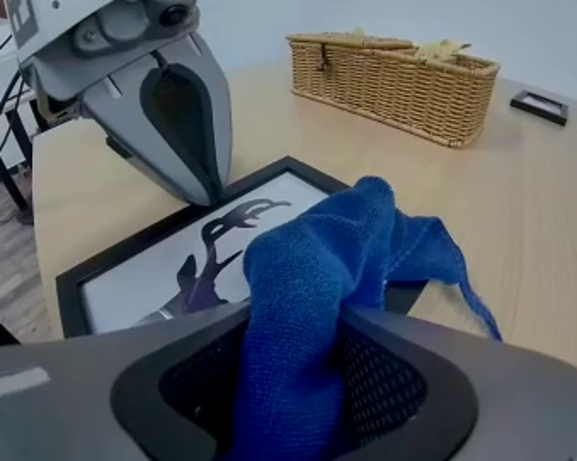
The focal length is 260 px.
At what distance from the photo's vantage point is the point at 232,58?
129.1 cm

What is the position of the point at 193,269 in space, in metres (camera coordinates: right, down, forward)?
(-0.057, 0.024, 0.152)

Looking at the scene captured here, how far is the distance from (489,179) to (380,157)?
0.365 feet

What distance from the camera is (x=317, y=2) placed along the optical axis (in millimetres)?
771

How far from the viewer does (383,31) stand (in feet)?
2.283

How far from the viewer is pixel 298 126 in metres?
0.306

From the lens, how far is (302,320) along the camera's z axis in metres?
0.090

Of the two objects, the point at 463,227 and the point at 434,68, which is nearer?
the point at 463,227

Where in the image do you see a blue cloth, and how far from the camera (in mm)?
[327,264], 105 mm

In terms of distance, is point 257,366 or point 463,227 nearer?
point 257,366

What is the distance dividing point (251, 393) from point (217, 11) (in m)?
1.726

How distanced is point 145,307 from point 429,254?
0.160 metres

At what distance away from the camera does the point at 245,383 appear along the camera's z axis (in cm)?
8.6

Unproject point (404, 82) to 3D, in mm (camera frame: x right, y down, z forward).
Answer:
(136, -170, 251)

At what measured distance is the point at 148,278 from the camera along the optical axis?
14.8 cm

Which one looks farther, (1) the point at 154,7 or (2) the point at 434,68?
(2) the point at 434,68

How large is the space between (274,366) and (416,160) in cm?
23.1

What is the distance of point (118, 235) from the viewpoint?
18.3 cm
